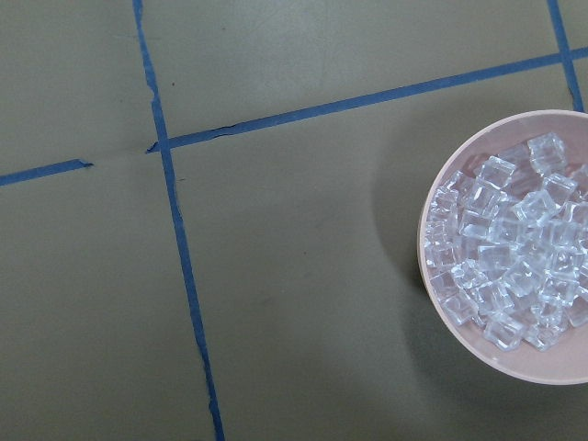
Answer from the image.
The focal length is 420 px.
breadth of the ice @ (x=546, y=147) - 2.7 centimetres
the ice @ (x=546, y=147) distance from the pink bowl @ (x=562, y=365) - 17.4 centimetres
